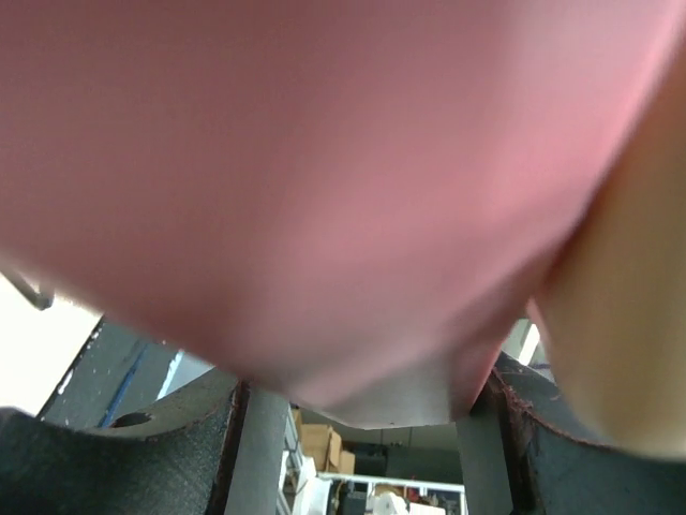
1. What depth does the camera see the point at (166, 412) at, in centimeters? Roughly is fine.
Around 8 centimeters.
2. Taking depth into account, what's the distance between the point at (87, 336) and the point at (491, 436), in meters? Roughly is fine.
About 0.34 meters apart.
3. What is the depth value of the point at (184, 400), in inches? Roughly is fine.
It's about 4 inches away.
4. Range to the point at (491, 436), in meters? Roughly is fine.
Maybe 0.10 meters.
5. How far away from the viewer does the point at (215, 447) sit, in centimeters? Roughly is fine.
Looks like 9 centimeters.
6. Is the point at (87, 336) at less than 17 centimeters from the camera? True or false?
False
